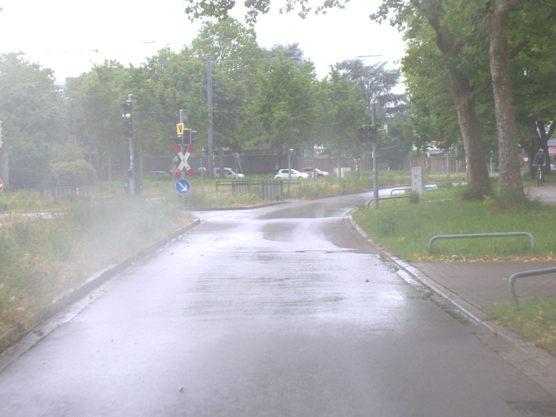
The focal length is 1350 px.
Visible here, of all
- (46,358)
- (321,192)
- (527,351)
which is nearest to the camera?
(46,358)

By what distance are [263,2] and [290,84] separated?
32775 millimetres

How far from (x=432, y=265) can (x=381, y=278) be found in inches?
87.2

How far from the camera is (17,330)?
10.8m

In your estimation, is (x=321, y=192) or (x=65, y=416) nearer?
(x=65, y=416)

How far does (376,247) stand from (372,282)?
8257mm

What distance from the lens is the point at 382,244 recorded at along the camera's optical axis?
2701 cm

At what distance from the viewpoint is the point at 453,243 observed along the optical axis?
23.0m

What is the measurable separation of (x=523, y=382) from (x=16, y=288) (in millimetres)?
4714

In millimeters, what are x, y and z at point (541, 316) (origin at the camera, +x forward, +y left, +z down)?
(13028, -2540, 1034)

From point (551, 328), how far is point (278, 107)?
192 ft

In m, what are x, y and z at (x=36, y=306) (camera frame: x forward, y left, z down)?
(11.97, 2.14, 0.86)

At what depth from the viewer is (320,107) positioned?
228 ft

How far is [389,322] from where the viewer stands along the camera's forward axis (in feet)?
44.0

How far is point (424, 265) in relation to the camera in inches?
812

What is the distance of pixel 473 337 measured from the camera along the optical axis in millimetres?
12409

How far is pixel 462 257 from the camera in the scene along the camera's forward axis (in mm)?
21584

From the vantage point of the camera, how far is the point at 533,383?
9728 millimetres

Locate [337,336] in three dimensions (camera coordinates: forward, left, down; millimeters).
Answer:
(12386, -542, 1164)

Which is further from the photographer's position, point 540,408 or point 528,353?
point 528,353

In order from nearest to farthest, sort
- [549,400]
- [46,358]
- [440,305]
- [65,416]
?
[65,416]
[549,400]
[46,358]
[440,305]

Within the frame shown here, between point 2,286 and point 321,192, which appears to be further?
point 321,192

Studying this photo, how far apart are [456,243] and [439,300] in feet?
23.0
